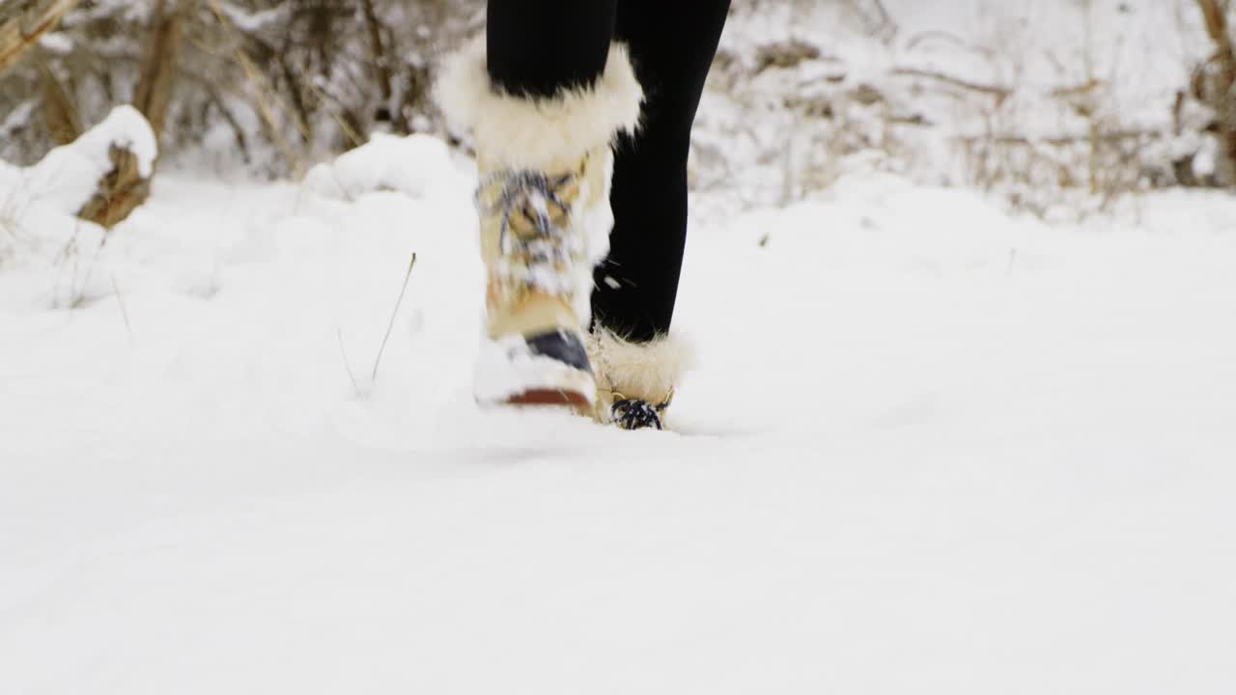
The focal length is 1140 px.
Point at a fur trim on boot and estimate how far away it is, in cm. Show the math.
Pixel: (537, 117)
Opposite edges: (440, 106), (638, 117)
Size in pixels = sqrt((638 - 440)^2 + (117 - 106)^2) = 198 px
True size ≈ 17.0 cm
Distance from the camera = focal length * true size / size in pixels = 1140 * 17.0 / 198 = 97.9 cm
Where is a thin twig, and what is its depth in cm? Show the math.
Pixel: (392, 318)
Opposite edges: (372, 381), (414, 254)
Size in pixels = sqrt((414 - 372)^2 + (381 - 254)^2) = 134 px
True size ≈ 15.3 cm
Distance from the camera = focal length * true size / size in pixels = 1140 * 15.3 / 134 = 130.2 cm
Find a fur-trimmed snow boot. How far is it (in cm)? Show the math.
Pixel: (542, 219)
Opposite edges: (538, 401), (542, 100)
Size in pixels = sqrt((542 - 538)^2 + (401 - 100)^2) = 301 px
True size ≈ 25.7 cm
Distance from the camera = focal length * true size / size in pixels = 1140 * 25.7 / 301 = 97.3 cm
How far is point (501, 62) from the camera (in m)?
0.973
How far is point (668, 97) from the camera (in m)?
1.192
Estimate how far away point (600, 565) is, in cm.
73.6
